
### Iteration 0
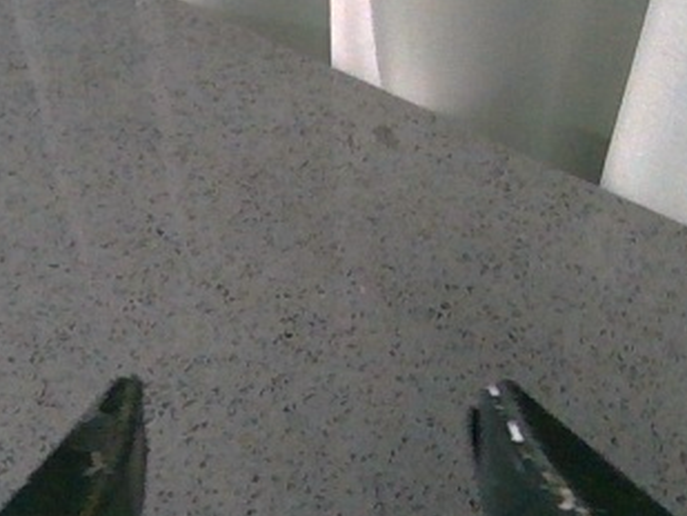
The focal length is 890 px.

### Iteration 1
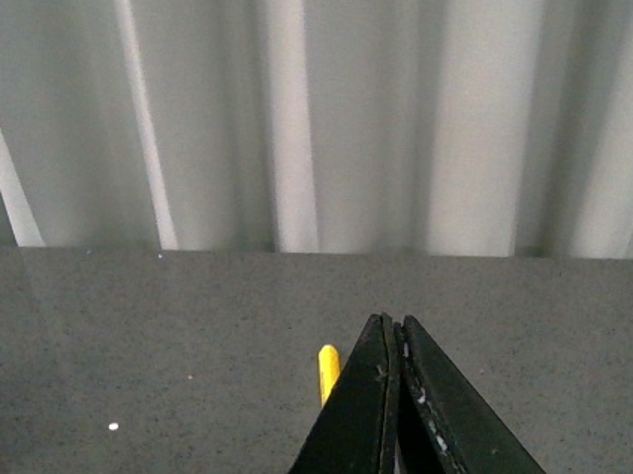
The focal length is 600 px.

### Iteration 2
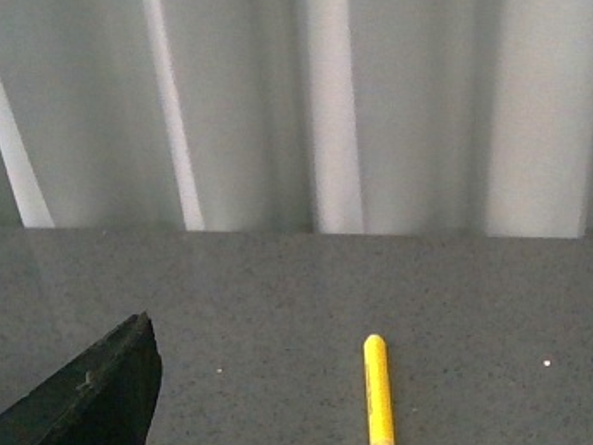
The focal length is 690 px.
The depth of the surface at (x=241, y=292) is 0.592 m.
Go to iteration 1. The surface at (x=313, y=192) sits 0.609 m from the camera.
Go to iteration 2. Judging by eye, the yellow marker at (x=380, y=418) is 0.447 m from the camera.
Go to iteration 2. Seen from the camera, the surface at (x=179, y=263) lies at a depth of 0.638 m.
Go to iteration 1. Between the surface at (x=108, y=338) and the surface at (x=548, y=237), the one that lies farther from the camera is the surface at (x=548, y=237).
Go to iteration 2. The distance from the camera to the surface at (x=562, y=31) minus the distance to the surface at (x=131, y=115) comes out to -0.161 m.
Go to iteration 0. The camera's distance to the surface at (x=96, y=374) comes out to 0.298 m.
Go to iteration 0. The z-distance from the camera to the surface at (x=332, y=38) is 0.422 m.
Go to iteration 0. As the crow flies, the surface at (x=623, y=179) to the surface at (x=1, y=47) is 0.308 m.
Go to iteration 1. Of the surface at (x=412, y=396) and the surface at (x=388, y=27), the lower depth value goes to the surface at (x=412, y=396).
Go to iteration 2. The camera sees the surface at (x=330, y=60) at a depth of 0.569 m.
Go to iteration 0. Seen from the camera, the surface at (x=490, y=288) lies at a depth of 0.326 m.
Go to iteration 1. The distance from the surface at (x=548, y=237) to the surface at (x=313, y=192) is 0.273 m.
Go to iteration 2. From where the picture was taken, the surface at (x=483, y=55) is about 0.569 m away.
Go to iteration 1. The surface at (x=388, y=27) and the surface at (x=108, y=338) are 0.379 m apart.
